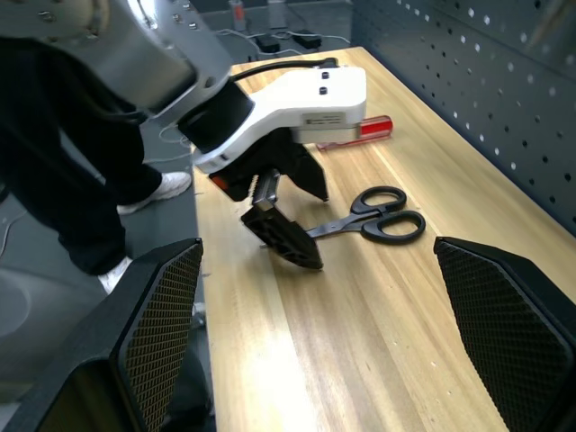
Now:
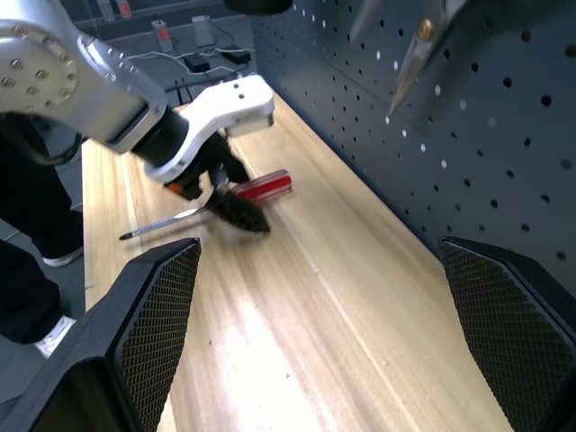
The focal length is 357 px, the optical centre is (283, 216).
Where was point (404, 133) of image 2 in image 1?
[530, 78]
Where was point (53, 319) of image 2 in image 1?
[117, 259]
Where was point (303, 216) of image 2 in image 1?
[402, 160]
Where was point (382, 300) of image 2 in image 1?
[485, 239]
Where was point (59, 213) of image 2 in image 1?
[133, 164]
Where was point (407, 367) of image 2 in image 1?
hidden
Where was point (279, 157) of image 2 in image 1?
[376, 108]
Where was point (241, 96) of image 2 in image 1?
moved
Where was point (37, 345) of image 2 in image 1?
[100, 279]
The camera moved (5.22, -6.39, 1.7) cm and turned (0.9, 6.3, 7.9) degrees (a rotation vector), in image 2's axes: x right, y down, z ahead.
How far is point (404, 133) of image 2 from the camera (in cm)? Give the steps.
In image 1: (530, 78)
Lens distortion: small
Corrected for the turn = (530, 78) rotated by (-0.9, -6.3, -7.9) degrees = (456, 65)
Shift in y = 65 - 133 = -68 px
Pixels from centre = 65 - 216 = -151 px
Depth = (focal length * move down - pixels from centre * move ahead) / shift = (357 * (-6.39) - (-151) * 1.7) / (-68) = (-2281.23 - (-256.7)) / (-68) = -2024.53 / (-68) = 29.8 cm
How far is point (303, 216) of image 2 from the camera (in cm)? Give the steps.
In image 1: (402, 160)
Lens distortion: small
Corrected for the turn = (402, 160) rotated by (-0.9, -6.3, -7.9) degrees = (352, 155)
Shift in y = 155 - 216 = -61 px
Pixels from centre = 155 - 216 = -61 px
Depth = (focal length * move down - pixels from centre * move ahead) / shift = (357 * (-6.39) - (-61) * 1.7) / (-61) = (-2281.23 - (-103.7)) / (-61) = -2177.53 / (-61) = 35.7 cm
